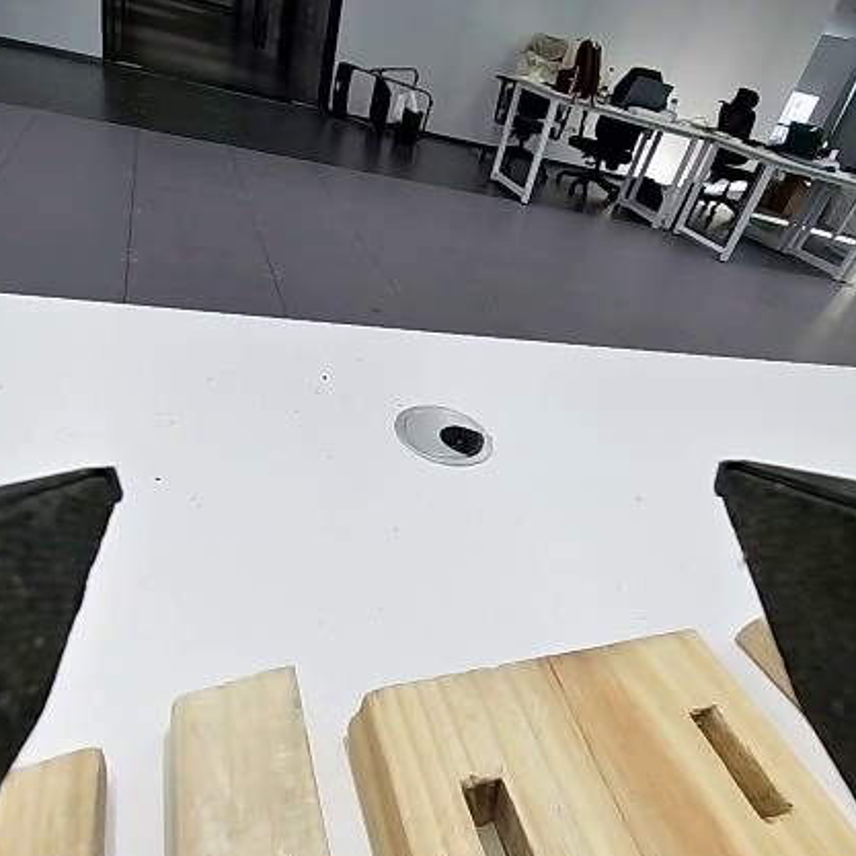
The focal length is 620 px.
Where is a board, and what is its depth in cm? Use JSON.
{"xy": [249, 854], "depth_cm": 14.9}
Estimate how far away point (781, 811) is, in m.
0.195
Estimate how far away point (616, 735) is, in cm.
19.9
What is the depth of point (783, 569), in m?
0.081
